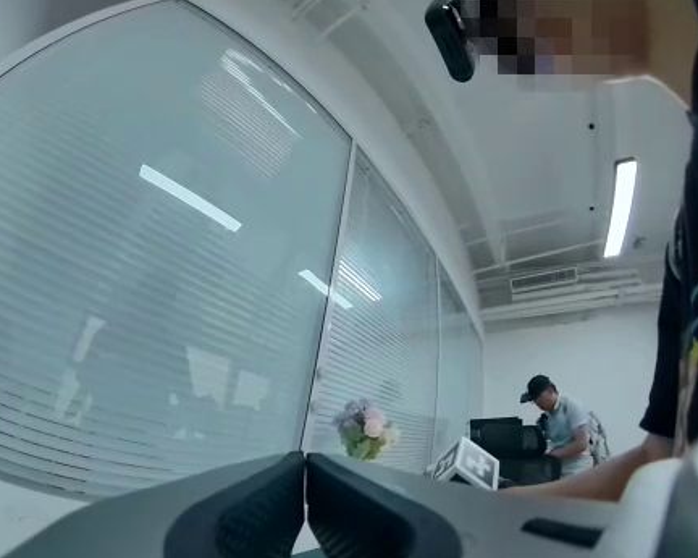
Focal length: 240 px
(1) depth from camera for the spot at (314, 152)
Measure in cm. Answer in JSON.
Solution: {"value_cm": 98.0}
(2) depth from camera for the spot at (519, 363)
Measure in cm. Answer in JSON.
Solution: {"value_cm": 324.1}
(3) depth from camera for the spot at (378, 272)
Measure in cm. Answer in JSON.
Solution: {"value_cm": 113.2}
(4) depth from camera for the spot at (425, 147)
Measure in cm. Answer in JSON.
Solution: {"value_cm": 252.0}
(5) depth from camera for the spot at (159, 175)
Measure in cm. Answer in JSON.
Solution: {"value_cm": 45.0}
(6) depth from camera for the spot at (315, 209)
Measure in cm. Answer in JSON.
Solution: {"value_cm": 87.6}
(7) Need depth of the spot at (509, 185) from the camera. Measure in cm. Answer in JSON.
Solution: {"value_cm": 259.3}
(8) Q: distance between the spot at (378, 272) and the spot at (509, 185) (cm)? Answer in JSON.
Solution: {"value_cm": 247.1}
